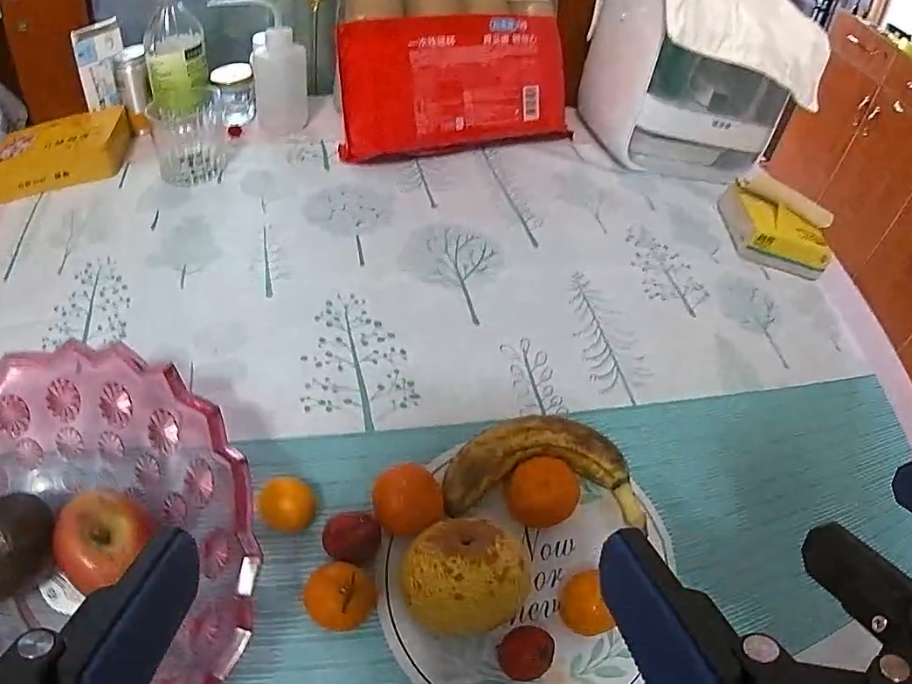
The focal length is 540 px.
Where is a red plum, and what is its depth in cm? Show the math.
Position in the image: (353, 537)
Opposite edges: (323, 528), (380, 543)
Apparent size = √((380 - 323)² + (543 - 528)²) = 59 px
Physical size ≈ 3.4 cm
Depth = focal length × physical size / apparent size = 540 × 3.4 / 59 = 31.1 cm
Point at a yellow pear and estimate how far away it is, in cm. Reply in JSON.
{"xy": [464, 577], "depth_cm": 26.0}
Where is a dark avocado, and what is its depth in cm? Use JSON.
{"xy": [8, 558], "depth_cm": 24.6}
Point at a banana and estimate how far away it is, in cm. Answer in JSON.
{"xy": [535, 447], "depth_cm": 34.0}
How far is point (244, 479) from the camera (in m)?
0.268
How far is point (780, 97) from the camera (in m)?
0.489
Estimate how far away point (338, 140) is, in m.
0.581
